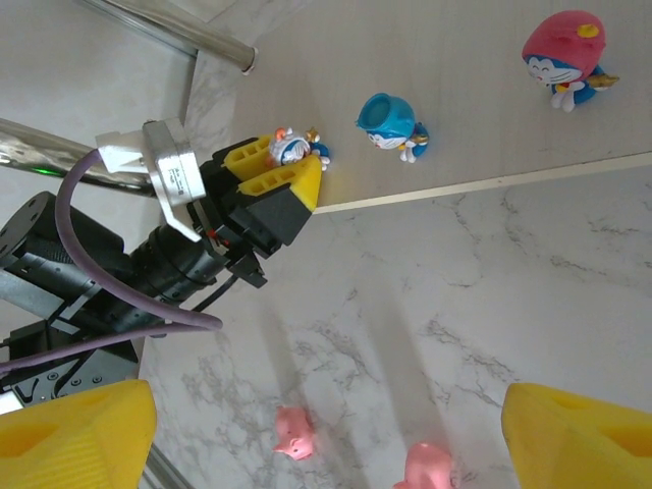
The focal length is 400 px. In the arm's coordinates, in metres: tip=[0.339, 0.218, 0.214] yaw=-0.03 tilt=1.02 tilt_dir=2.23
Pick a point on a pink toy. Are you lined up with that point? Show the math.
Pink toy: pixel (295, 430)
Going straight down, the gripper lands at: (579, 382)
Error right in the picture ~ -0.226 m
Error up in the picture ~ -0.047 m
Picture right, in the arm's axes = (cos(yaw), sin(yaw)) = (cos(-0.03), sin(-0.03)) = (1.000, -0.030)
Picture up, in the arm's axes = (-sin(yaw), cos(yaw)) = (0.030, 1.000)
Move = error right * picture right + error up * picture up = -0.226 * (1.000, -0.030) + (-0.047) * (0.030, 1.000) = (-0.227, -0.040) m
New position = tip + move = (0.339, 0.218) + (-0.227, -0.040) = (0.112, 0.178) m
Distance to move = sqrt((-0.227)**2 + (-0.040)**2) = 0.230 m
Lined up (within 0.02 m)? 0.230 >= 0.02, so no
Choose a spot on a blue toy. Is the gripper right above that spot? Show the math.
Blue toy: pixel (388, 121)
Going straight down, the gripper lands at: (579, 382)
Error right in the picture ~ -0.042 m
Error up in the picture ~ 0.135 m
Picture right, in the arm's axes = (cos(yaw), sin(yaw)) = (cos(-0.03), sin(-0.03)) = (1.000, -0.030)
Picture up, in the arm's axes = (-sin(yaw), cos(yaw)) = (0.030, 1.000)
Move = error right * picture right + error up * picture up = -0.042 * (1.000, -0.030) + 0.135 * (0.030, 1.000) = (-0.038, 0.136) m
New position = tip + move = (0.339, 0.218) + (-0.038, 0.136) = (0.301, 0.354) m
Distance to move = sqrt((-0.038)**2 + 0.136**2) = 0.141 m
Lined up (within 0.02 m)? 0.141 >= 0.02, so no
